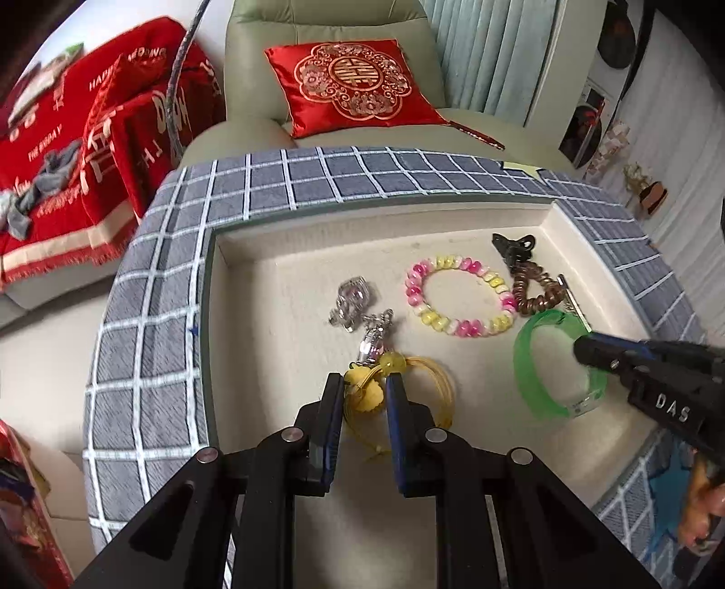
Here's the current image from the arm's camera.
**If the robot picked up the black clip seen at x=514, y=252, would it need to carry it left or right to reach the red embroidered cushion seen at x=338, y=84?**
left

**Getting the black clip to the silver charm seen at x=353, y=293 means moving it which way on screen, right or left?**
left

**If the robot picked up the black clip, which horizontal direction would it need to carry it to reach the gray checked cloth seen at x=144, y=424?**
left

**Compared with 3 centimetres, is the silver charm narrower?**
yes

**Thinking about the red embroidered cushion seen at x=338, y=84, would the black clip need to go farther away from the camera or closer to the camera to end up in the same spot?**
farther

